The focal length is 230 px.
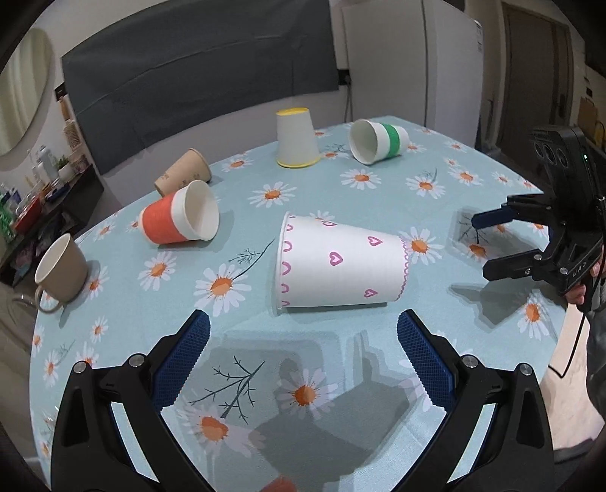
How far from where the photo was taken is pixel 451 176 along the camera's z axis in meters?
0.322

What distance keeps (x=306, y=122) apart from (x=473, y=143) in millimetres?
1112

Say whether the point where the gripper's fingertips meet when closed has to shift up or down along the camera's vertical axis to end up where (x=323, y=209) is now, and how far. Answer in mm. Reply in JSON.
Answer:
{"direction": "up", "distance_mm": 82}

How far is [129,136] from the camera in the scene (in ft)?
2.129

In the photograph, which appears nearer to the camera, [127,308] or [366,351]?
[366,351]

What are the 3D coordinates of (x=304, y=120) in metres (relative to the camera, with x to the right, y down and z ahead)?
(0.003, -0.202, 0.333)

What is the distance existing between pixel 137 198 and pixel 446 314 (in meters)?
1.104

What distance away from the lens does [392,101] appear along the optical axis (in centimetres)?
79.9

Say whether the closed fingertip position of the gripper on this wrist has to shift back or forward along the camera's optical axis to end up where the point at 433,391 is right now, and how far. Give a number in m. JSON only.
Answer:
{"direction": "back", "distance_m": 0.063}

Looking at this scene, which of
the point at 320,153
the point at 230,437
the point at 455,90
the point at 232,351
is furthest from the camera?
the point at 455,90

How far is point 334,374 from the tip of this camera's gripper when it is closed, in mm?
65

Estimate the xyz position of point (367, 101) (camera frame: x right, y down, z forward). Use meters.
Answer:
(0.308, -0.693, 0.931)

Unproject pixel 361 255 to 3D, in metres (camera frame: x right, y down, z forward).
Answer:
(0.039, 0.006, 0.152)

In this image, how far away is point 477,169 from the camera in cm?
33.9

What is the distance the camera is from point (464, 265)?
20.1 cm

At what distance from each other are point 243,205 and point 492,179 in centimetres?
43.7

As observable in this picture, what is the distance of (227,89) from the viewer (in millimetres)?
735

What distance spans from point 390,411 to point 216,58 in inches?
41.38

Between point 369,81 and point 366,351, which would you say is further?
point 369,81

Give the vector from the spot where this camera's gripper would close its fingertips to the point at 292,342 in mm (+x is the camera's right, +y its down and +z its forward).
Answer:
(-7, 40, 42)

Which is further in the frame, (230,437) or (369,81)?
(369,81)

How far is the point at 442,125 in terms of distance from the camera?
2.330 ft

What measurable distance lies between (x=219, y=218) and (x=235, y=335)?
0.172 m

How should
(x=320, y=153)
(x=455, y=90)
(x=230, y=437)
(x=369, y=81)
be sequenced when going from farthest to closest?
(x=369, y=81), (x=455, y=90), (x=320, y=153), (x=230, y=437)

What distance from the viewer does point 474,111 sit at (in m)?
0.754

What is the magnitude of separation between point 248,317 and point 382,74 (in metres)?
1.057

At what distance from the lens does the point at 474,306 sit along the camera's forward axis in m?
0.167
